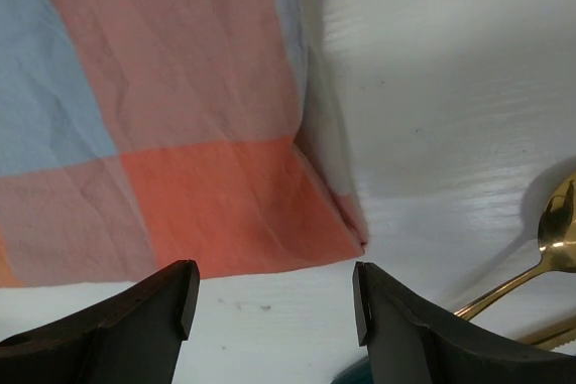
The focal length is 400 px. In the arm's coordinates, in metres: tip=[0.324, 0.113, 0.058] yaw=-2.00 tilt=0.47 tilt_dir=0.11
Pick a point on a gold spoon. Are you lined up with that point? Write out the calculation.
Gold spoon: at (570, 226)
Going straight down, the gripper lands at: (296, 229)
Offset right in the image ≈ 0.110 m
Offset up in the image ≈ 0.013 m
Image right, in the arm's axes = (cos(yaw), sin(yaw)) = (cos(-2.00), sin(-2.00)) = (-0.416, -0.909)
Image up, in the arm's axes = (-sin(yaw), cos(yaw)) = (0.909, -0.416)
Move = offset right * image right + offset up * image up = 0.110 * (-0.416, -0.909) + 0.013 * (0.909, -0.416) = (-0.034, -0.105) m
Goal = tip + move = (0.324, 0.113) + (-0.034, -0.105) = (0.290, 0.008) m
Length of the move = sqrt((-0.034)^2 + (-0.105)^2) = 0.110 m
Lined up (within 0.02 m)? 0.110 >= 0.02, so no
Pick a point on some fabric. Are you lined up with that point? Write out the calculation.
Fabric: at (133, 140)
Going straight down, the gripper lands at: (296, 229)
Offset right in the image ≈ -0.076 m
Offset up in the image ≈ 0.037 m
Image right, in the arm's axes = (cos(yaw), sin(yaw)) = (cos(-2.00), sin(-2.00)) = (-0.416, -0.909)
Image up, in the arm's axes = (-sin(yaw), cos(yaw)) = (0.909, -0.416)
Move = offset right * image right + offset up * image up = -0.076 * (-0.416, -0.909) + 0.037 * (0.909, -0.416) = (0.065, 0.054) m
Goal = tip + move = (0.324, 0.113) + (0.065, 0.054) = (0.389, 0.167) m
Length of the move = sqrt(0.065^2 + 0.054^2) = 0.085 m
Lined up (within 0.02 m)? 0.085 >= 0.02, so no
